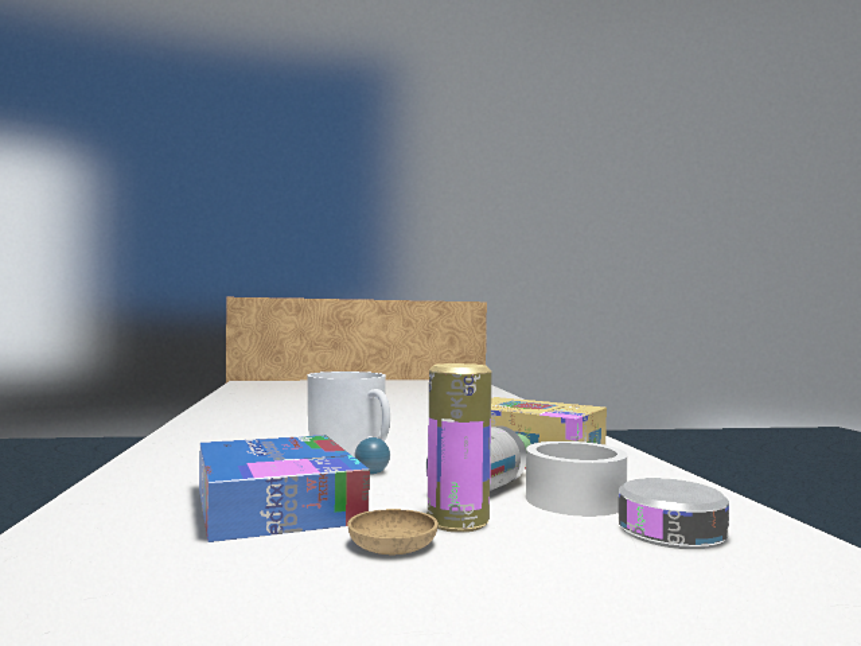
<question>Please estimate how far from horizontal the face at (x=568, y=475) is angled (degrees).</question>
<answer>90</answer>
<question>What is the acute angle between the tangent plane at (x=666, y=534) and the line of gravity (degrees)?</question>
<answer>0</answer>
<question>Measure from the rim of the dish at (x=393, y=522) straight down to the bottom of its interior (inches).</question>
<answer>0.5</answer>
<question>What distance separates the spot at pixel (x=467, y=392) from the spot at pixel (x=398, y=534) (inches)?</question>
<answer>4.9</answer>
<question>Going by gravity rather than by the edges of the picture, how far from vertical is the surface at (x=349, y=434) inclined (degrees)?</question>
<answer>4</answer>
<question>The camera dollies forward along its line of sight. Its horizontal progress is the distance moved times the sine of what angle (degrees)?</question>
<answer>89</answer>
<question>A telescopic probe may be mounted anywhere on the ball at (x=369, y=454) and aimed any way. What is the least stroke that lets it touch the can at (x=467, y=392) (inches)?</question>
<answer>5.4</answer>
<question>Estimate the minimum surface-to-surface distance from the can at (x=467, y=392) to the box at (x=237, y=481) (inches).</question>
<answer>1.9</answer>
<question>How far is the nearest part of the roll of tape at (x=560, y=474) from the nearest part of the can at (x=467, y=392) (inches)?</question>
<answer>2.4</answer>
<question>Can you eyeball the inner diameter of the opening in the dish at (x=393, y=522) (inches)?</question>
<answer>2.5</answer>
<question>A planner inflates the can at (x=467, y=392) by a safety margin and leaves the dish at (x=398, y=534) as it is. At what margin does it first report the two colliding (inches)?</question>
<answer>0.5</answer>
